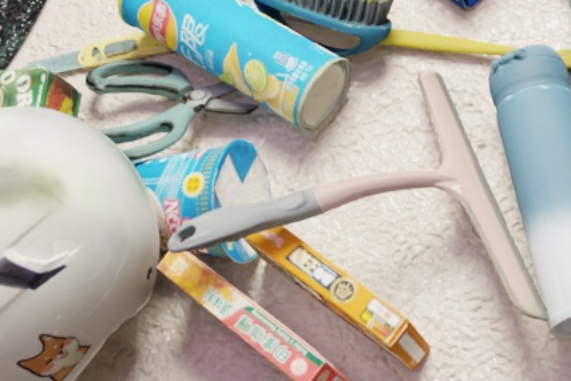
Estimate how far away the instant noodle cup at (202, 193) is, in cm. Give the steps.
Edges: (141, 178), (269, 179)
Physical size ≈ 10.4 cm
Size in the image = √((269 - 141)² + (179 - 178)²) = 128 px
Focal length ≈ 1230 px
Depth = focal length · physical size / size in the image = 1230 · 10.4 / 128 = 99.9 cm
